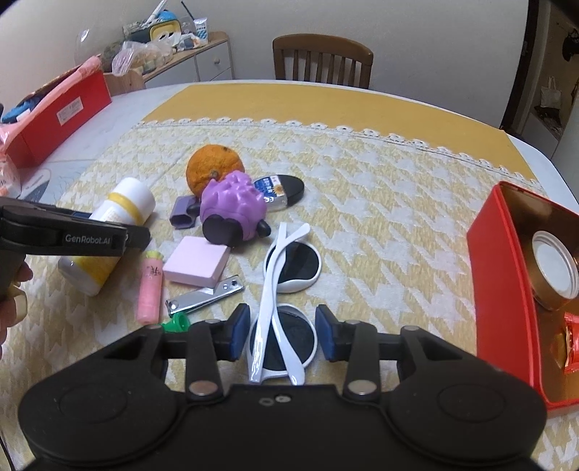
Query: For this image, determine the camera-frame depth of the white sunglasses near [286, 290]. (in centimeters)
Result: 18.3 centimeters
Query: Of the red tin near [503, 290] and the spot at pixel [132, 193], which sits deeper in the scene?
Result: the spot at pixel [132, 193]
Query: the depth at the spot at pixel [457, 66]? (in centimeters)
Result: 75.2 centimeters
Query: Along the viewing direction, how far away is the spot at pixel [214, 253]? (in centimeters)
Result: 19.8 centimeters
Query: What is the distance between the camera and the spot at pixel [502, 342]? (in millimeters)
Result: 120 millimeters
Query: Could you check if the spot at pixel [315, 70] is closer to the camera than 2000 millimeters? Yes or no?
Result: yes
